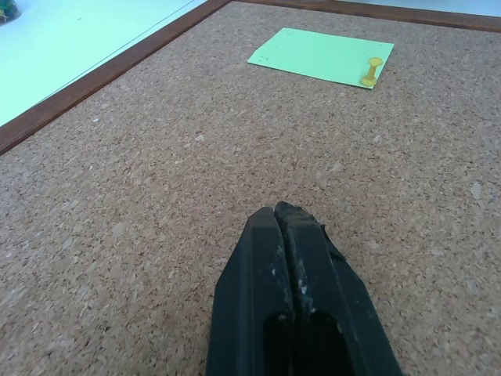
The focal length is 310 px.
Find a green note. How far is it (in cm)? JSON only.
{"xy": [324, 56], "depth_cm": 18.0}
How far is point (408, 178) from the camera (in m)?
0.116
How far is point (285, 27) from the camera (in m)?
0.213
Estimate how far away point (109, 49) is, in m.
0.241
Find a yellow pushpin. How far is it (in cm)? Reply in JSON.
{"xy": [368, 80], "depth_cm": 16.0}
